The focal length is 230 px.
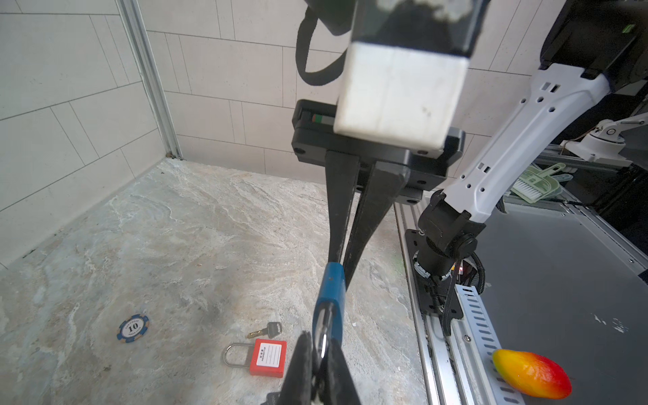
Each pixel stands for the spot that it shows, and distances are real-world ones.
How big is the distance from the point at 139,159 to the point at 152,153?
50 millimetres

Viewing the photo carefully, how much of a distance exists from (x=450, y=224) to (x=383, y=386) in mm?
247

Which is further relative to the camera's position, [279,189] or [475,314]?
[279,189]

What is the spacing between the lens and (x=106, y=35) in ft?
1.728

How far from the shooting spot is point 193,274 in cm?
42.2

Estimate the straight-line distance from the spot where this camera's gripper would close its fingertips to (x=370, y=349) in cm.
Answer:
30.6

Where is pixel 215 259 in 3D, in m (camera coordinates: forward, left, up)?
(0.451, 0.194, -0.083)

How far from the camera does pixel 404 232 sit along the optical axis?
0.546 meters

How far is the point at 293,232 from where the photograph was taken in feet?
1.716

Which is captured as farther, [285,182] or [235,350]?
[285,182]

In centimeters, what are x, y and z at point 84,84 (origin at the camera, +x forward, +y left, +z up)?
(49.9, 50.1, 27.1)

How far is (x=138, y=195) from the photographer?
22.60 inches

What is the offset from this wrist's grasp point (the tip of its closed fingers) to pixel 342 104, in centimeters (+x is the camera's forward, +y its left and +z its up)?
(-3.2, -0.9, 7.9)

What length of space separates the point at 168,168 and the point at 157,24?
13.39 inches

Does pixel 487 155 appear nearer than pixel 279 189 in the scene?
Yes

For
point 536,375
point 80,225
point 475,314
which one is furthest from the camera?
point 80,225

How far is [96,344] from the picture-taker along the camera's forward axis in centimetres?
32.6

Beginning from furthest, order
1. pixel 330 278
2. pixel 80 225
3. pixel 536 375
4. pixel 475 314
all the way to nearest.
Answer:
pixel 80 225, pixel 475 314, pixel 536 375, pixel 330 278

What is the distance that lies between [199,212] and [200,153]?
0.317 metres

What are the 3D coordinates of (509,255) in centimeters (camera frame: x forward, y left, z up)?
(51.2, -44.6, -8.6)

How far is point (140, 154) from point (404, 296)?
2.556 feet

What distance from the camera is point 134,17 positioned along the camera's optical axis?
0.556m

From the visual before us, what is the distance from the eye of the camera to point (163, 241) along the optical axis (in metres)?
0.474

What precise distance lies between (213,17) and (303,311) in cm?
65.8

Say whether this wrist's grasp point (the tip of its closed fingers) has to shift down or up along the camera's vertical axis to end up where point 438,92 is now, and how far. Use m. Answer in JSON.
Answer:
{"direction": "up", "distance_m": 0.078}

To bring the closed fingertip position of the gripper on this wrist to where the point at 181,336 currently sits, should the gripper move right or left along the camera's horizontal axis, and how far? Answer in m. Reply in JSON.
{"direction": "left", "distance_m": 0.198}

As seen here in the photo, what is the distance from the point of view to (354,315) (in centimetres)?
38.7
